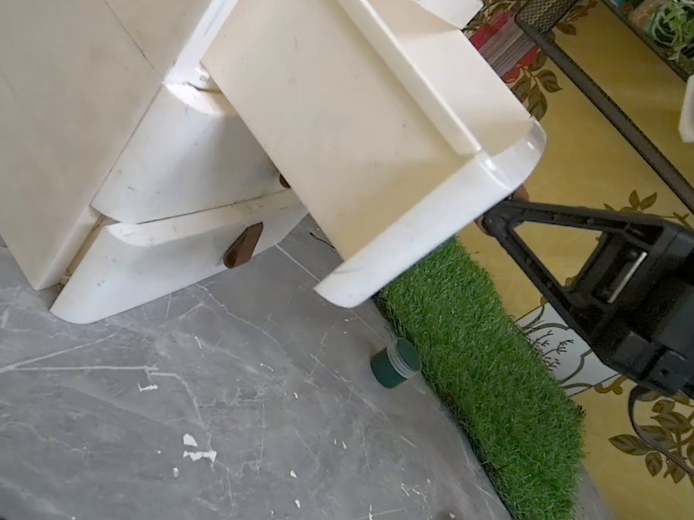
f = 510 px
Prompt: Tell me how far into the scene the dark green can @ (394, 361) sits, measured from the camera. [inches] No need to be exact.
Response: Measured from the camera, the dark green can @ (394, 361) is 19 inches away.

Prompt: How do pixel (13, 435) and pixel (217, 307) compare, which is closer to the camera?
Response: Of pixel (217, 307) and pixel (13, 435), the one nearer the lens is pixel (13, 435).

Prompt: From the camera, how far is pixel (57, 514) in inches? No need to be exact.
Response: Pixel (57, 514) lies at roughly 9 inches from the camera.

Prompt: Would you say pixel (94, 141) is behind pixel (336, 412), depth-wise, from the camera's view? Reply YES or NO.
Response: NO

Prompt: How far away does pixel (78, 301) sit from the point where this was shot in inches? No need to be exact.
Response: The depth of pixel (78, 301) is 10 inches.

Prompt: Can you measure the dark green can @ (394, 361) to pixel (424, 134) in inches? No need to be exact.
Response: The distance separating the dark green can @ (394, 361) and pixel (424, 134) is roughly 12 inches.

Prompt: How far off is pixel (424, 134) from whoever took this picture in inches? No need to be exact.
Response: From the look of it, pixel (424, 134) is 7 inches from the camera.

